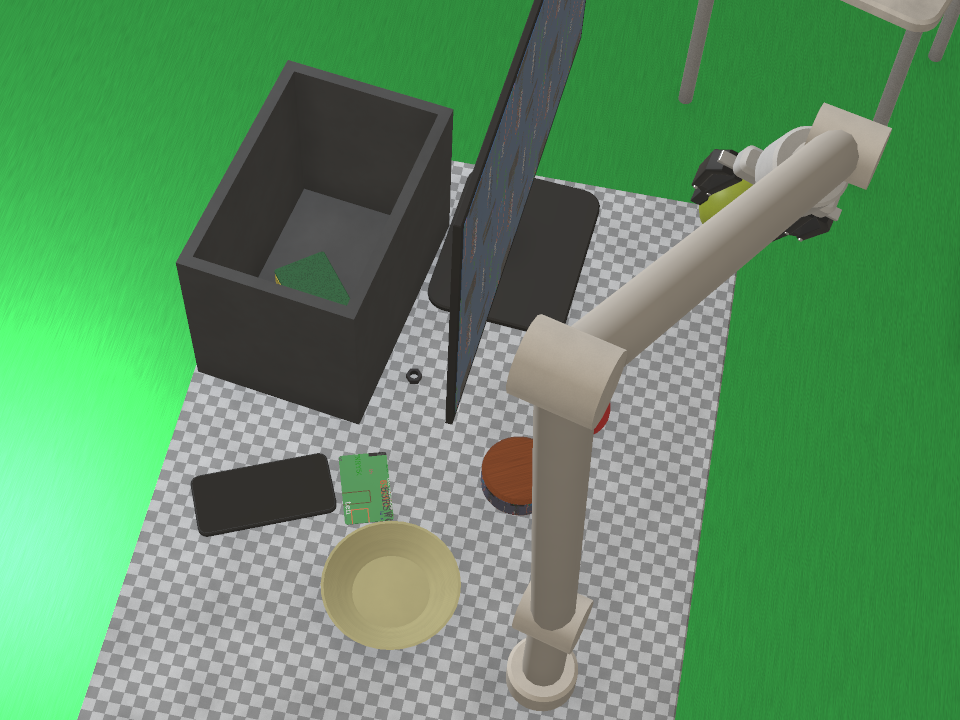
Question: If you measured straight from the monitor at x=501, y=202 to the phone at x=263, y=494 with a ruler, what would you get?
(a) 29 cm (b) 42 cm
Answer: b

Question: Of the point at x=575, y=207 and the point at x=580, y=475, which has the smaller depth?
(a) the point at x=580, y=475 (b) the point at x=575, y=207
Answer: a

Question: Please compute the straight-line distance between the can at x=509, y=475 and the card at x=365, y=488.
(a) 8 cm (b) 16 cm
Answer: b

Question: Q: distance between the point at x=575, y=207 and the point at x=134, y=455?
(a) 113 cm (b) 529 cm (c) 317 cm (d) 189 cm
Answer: a

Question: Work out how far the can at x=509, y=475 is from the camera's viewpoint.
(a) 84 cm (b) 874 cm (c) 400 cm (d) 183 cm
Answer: d

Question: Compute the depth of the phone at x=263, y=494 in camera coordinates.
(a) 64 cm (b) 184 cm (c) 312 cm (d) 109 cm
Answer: b

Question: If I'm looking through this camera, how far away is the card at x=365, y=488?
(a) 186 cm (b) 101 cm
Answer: a

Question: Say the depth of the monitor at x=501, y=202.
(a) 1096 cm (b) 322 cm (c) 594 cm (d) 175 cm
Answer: d

